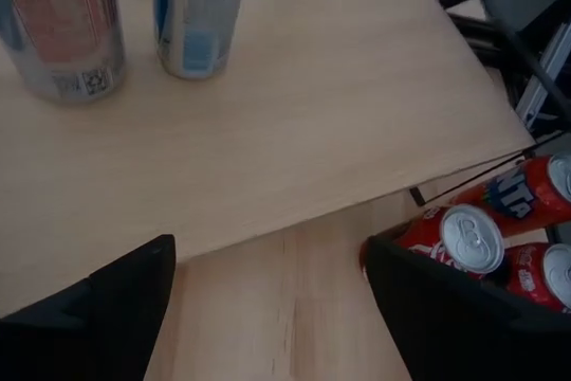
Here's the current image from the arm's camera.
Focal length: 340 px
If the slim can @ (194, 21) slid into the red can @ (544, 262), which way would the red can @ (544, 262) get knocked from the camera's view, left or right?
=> right
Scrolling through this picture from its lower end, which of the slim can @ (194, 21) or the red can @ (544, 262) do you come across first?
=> the red can
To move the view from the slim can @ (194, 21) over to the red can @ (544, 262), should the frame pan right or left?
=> right
